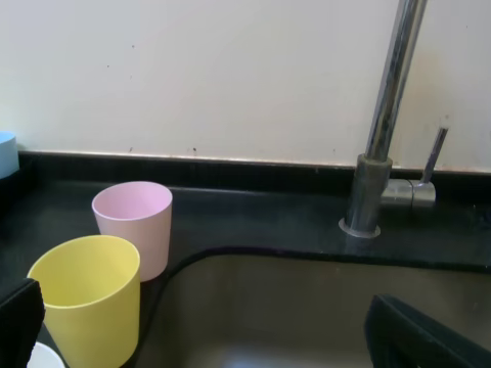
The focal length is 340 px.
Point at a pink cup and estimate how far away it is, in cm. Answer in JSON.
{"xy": [131, 204], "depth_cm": 35.5}
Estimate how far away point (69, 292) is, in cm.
26.1
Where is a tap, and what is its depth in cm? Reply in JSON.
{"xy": [376, 189], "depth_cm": 37.8}
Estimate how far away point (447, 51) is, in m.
0.412
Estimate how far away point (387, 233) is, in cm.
40.5
